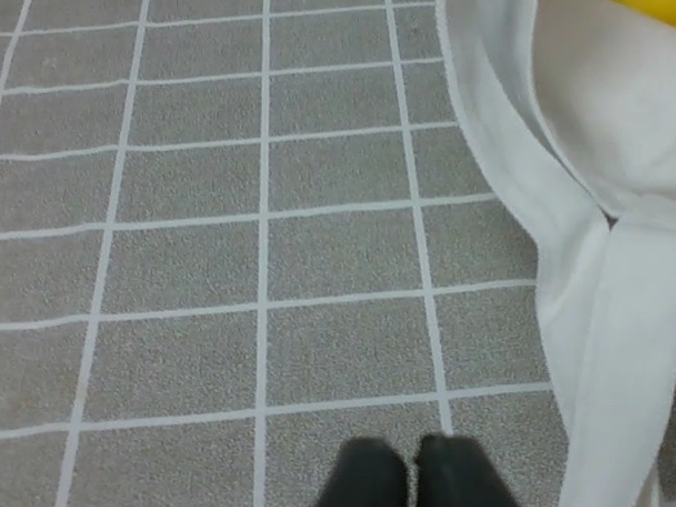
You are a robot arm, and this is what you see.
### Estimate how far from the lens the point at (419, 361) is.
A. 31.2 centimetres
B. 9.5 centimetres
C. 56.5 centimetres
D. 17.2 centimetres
A

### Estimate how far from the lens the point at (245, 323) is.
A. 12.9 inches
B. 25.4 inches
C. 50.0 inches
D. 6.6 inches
A

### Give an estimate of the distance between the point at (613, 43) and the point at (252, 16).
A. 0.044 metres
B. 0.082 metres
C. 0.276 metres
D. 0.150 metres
D

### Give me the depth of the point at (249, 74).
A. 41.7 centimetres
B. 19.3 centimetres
A

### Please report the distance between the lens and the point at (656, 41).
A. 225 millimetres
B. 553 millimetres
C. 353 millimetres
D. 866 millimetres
C

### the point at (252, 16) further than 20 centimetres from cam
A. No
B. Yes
B

